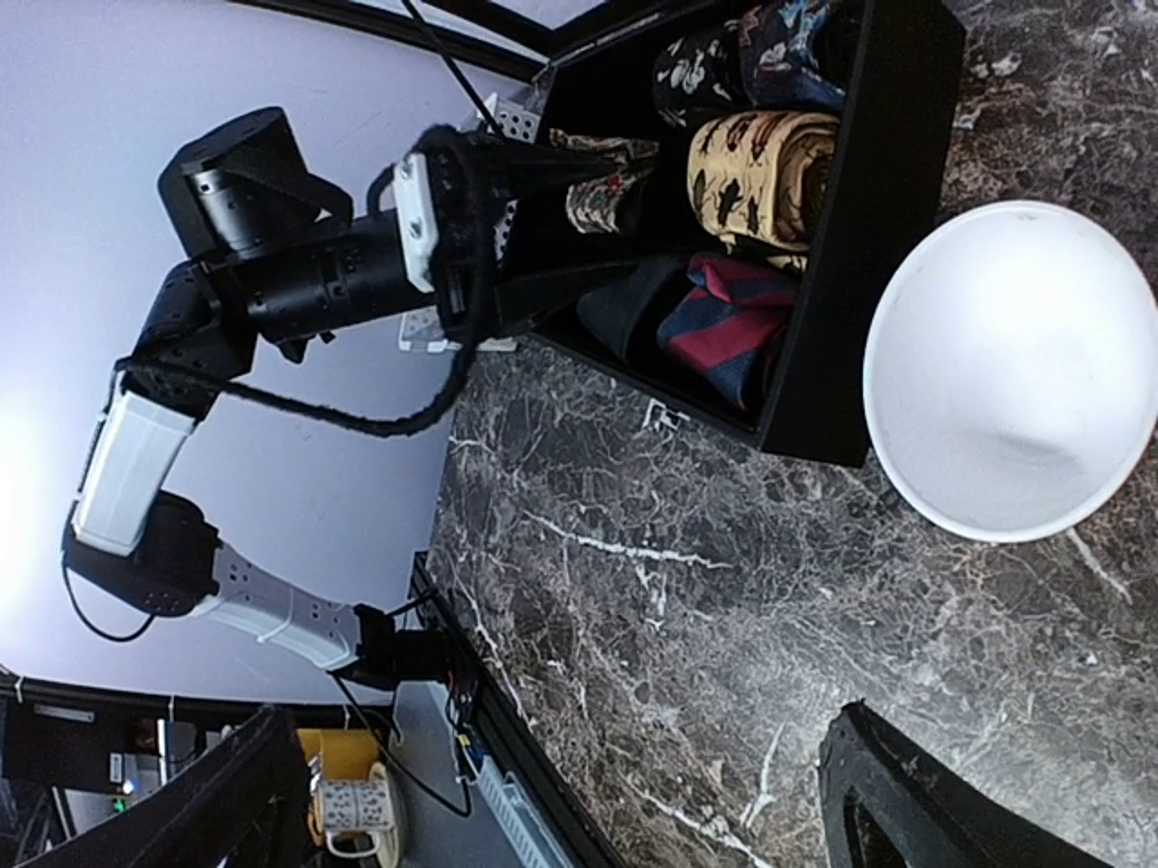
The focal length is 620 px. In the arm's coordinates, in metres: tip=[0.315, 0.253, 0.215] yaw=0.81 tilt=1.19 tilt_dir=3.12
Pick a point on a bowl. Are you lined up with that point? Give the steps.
Bowl: at (1010, 357)
Going straight down, the gripper lands at: (1015, 641)
Offset right in the image ≈ 0.023 m
Offset up in the image ≈ 0.110 m
Image right, in the arm's axes = (cos(yaw), sin(yaw)) = (cos(0.81), sin(0.81)) = (0.689, 0.724)
Image up, in the arm's axes = (-sin(yaw), cos(yaw)) = (-0.724, 0.689)
Move = offset right × image right + offset up × image up = 0.023 × (0.689, 0.724) + 0.110 × (-0.724, 0.689) = (-0.064, 0.092) m
Target = tip + move = (0.315, 0.253) + (-0.064, 0.092) = (0.251, 0.345) m
Distance to move = √((-0.064)² + 0.092²) = 0.112 m
Lined up (within 0.02 m)? 0.112 ≥ 0.02, so no
